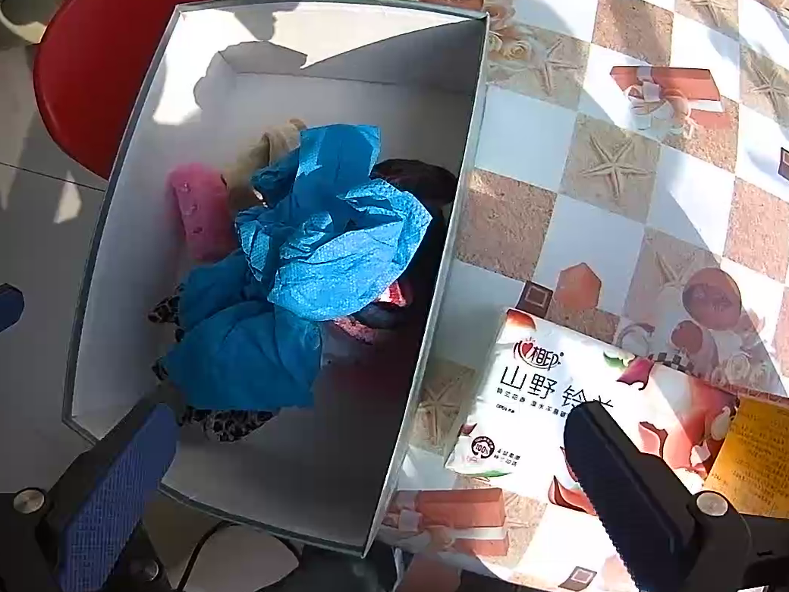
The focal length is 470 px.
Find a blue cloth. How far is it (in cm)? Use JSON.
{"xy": [334, 233], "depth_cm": 18.3}
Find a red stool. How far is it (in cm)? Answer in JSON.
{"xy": [99, 45], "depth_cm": 49.2}
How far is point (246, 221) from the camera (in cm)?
20.3
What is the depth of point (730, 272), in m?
0.253
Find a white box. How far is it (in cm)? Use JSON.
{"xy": [234, 69], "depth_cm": 34.1}
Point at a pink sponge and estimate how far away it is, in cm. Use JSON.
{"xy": [200, 189], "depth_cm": 29.6}
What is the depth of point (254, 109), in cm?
34.0
